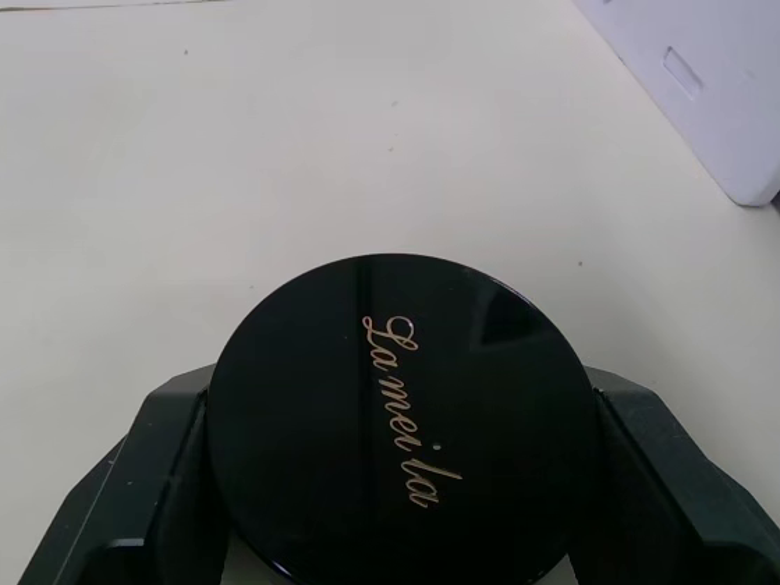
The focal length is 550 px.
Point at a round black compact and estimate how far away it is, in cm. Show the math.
Position in the image: (401, 411)
Opposite edges: (223, 496), (585, 376)
Size in pixels = sqrt((585 - 223)^2 + (496 - 376)^2) = 381 px
True size: about 5.0 cm
Depth = focal length * true size / size in pixels = 550 * 5.0 / 381 = 7.2 cm
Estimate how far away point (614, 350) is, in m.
0.112
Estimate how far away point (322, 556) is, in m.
0.063
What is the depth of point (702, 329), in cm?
11.5
